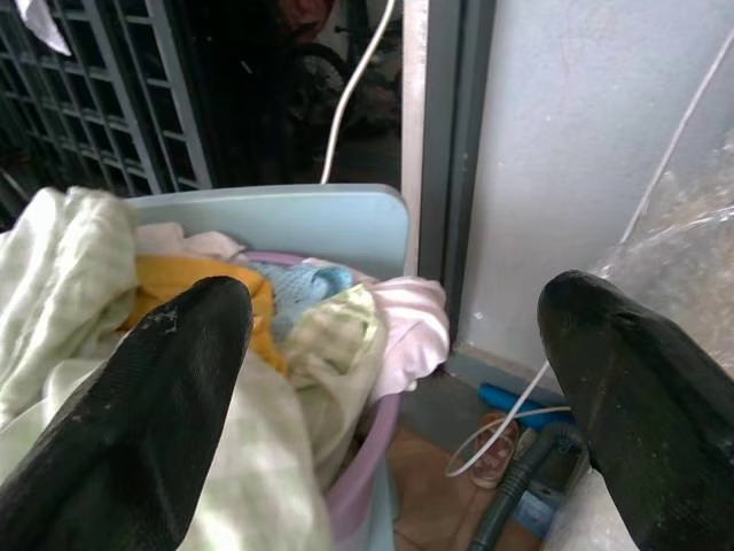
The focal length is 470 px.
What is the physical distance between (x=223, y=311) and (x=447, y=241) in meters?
0.791

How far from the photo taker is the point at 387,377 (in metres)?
0.349

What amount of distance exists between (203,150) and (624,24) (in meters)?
0.910

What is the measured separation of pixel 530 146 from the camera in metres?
0.734

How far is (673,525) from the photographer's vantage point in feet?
0.208

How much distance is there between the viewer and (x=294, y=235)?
499mm

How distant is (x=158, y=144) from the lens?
1.222 meters

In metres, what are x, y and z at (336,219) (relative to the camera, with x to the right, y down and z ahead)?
(-0.036, -0.058, 0.494)

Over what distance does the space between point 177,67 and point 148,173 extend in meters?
0.365

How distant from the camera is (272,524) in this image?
21.5 centimetres

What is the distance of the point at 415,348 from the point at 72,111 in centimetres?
139.4

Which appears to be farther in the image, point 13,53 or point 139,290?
point 13,53

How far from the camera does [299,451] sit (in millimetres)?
249

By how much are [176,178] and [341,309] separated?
107.6 centimetres

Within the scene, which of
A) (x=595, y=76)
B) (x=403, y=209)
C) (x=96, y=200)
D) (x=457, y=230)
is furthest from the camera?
(x=457, y=230)

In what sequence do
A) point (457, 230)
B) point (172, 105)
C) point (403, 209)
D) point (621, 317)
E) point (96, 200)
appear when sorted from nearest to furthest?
point (621, 317) → point (96, 200) → point (403, 209) → point (457, 230) → point (172, 105)

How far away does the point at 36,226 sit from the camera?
1.290 ft

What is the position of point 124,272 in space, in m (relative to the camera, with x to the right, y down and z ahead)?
(-0.203, -0.001, 0.381)

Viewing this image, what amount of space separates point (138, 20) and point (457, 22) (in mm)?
738

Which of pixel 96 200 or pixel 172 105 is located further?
pixel 172 105

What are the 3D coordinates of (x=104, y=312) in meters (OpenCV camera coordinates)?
(-0.207, 0.030, 0.360)

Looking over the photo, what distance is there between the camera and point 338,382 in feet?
1.083

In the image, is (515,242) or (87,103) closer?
(515,242)
